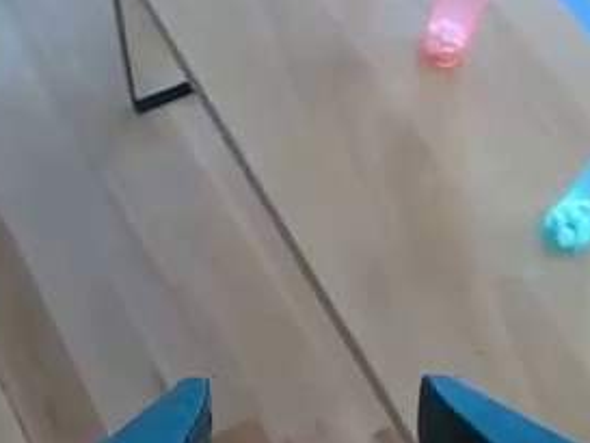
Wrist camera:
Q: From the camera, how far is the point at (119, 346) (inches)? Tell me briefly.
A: 16.7 in, roughly.
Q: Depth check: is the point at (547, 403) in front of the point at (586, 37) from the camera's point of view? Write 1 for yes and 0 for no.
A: 1
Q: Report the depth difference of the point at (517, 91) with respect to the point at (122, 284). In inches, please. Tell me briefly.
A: Close to -3.3 in.
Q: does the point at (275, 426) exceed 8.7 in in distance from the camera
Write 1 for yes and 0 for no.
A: 1
